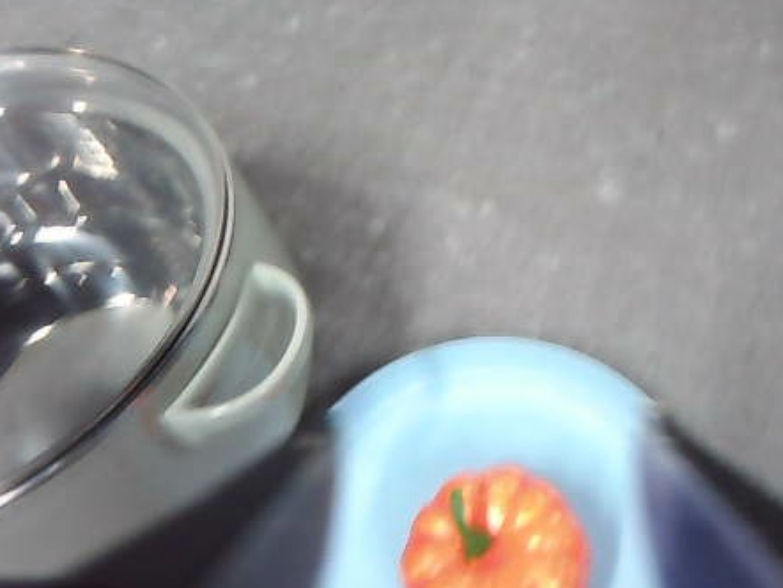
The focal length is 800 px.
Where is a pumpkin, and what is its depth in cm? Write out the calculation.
Pixel: (498, 553)
Edge pixels: (401, 559), (589, 559)
Apparent span = 589 - 401 = 188 px
Real span ≈ 7.5 cm
Distance from the camera = focal length · real span / apparent span = 800 · 7.5 / 188 = 31.9 cm
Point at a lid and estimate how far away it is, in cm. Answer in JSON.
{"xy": [73, 181], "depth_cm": 41.4}
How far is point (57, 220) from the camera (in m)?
0.426
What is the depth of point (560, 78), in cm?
55.0
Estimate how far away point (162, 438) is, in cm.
29.0
